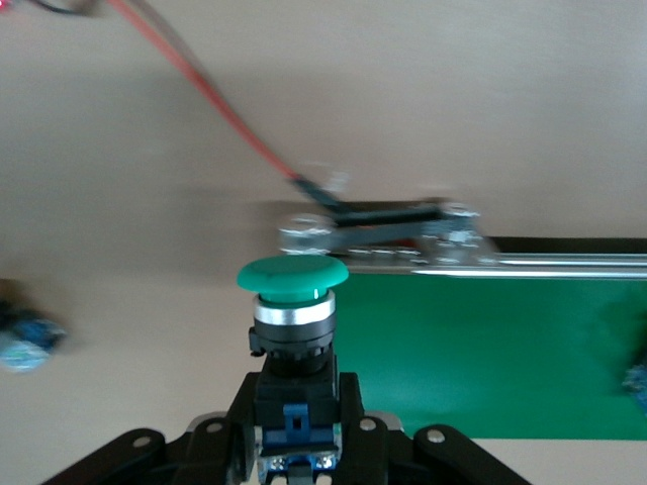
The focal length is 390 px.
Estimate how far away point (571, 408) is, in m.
0.29
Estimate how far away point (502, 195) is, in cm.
28.4
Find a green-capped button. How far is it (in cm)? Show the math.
Location: (286, 280)
Endpoints: (238, 280), (344, 280)
Apparent size = 344 − 238 = 106 px
Physical size ≈ 3.7 cm
Depth = focal length × physical size ÷ apparent size = 390 × 3.7 ÷ 106 = 13.6 cm
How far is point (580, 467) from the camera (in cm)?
43.0
